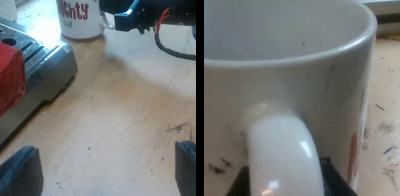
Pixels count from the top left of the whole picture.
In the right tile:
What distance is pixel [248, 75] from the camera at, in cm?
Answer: 10.7 centimetres
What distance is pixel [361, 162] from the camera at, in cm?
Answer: 22.2 centimetres
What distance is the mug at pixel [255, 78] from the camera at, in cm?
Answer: 10.8 centimetres
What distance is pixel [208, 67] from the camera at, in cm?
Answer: 10.6 centimetres
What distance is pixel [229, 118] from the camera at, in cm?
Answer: 11.2 centimetres
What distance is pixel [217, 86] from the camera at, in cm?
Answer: 10.8 centimetres
